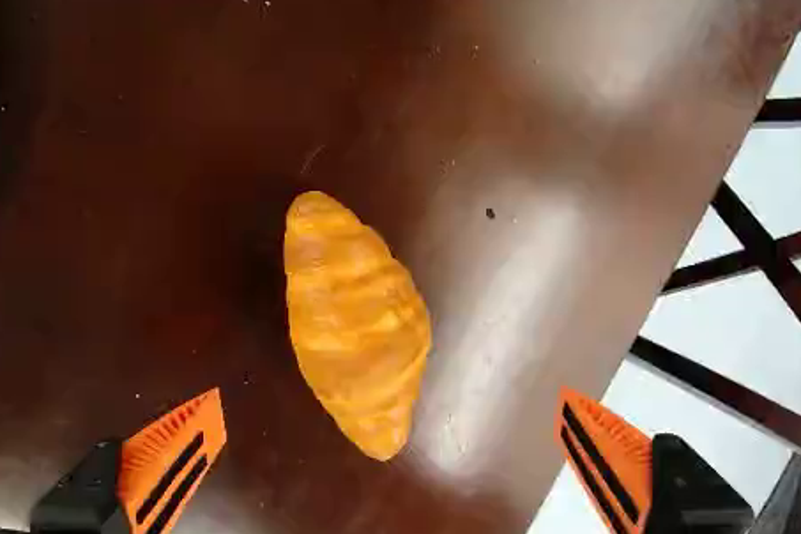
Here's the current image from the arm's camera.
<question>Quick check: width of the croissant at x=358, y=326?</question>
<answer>Approximately 6.7 centimeters.</answer>
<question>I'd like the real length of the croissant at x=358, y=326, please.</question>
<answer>Approximately 12.6 centimeters.</answer>
